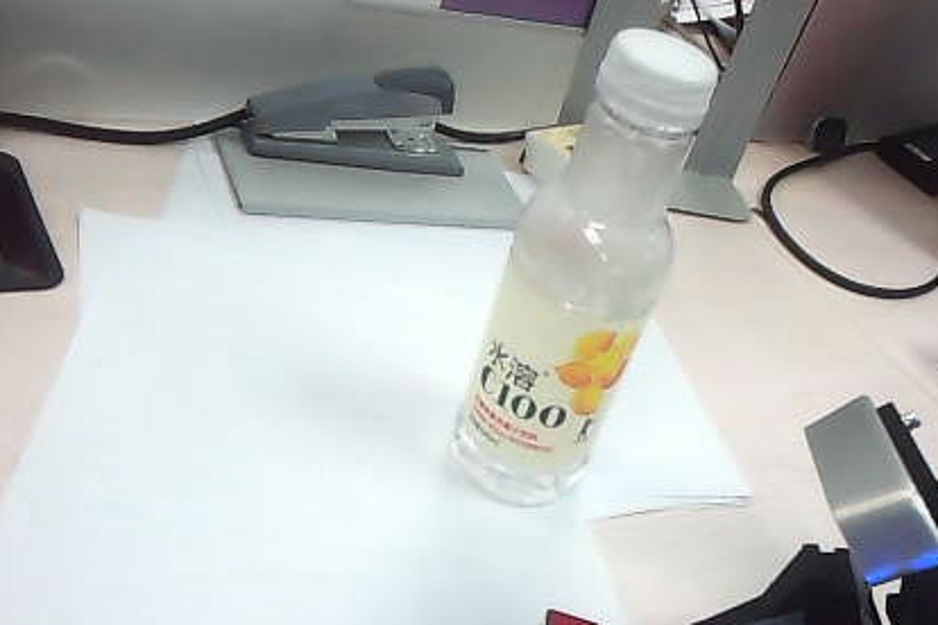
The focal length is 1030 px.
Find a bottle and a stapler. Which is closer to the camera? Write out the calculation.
Bottle: at (590, 259), depth ≈ 38.7 cm
Stapler: at (352, 121), depth ≈ 61.6 cm
Compare the depths: 38.7 < 61.6
Closer to the camera: bottle
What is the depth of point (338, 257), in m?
0.559
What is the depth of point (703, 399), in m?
0.573
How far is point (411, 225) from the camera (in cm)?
60.7
